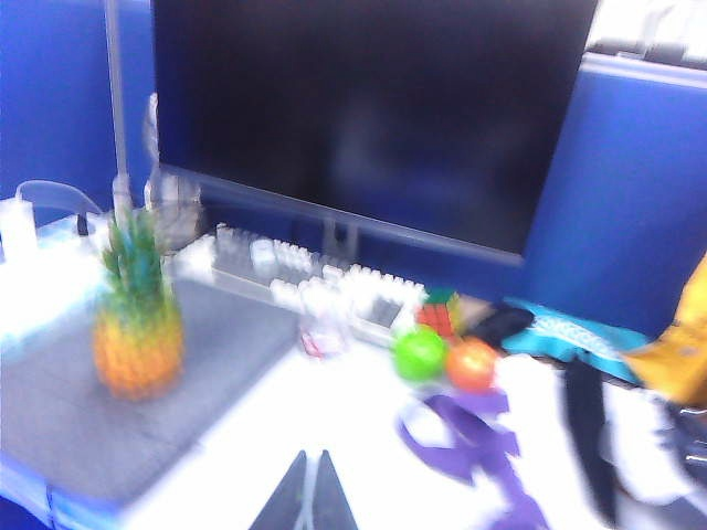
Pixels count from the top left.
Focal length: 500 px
* **lens-to-point at (x=151, y=489) distance:** 51.3 cm
* **lens-to-point at (x=169, y=470) distance:** 53.4 cm
* **lens-to-point at (x=391, y=110) distance:** 70.9 cm
